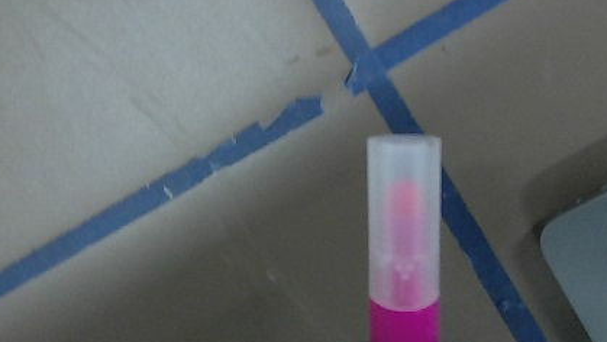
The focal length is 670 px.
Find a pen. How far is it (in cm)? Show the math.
Pixel: (403, 164)
Edge pixels: (371, 313), (438, 313)
Size in the image = 438 - 371 = 67 px
True size: about 1.5 cm
Depth = focal length * true size / size in the image = 670 * 1.5 / 67 = 15.0 cm
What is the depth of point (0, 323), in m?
0.274
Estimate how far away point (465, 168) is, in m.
0.250
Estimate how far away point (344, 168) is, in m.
0.254
